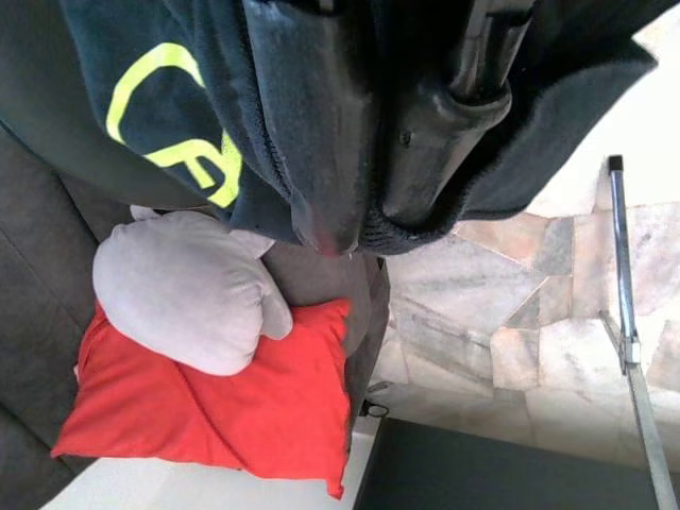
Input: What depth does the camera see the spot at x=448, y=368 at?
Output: approximately 54.4 inches
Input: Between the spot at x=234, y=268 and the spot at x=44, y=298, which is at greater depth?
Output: the spot at x=44, y=298
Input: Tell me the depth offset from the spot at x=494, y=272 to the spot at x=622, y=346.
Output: approximately -10.5 inches
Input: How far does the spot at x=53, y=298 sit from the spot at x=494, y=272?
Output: approximately 38.5 inches
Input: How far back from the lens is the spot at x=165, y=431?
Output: approximately 30.8 inches
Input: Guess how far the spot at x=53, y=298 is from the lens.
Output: approximately 30.7 inches
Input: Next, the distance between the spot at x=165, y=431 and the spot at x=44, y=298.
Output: approximately 13.1 inches
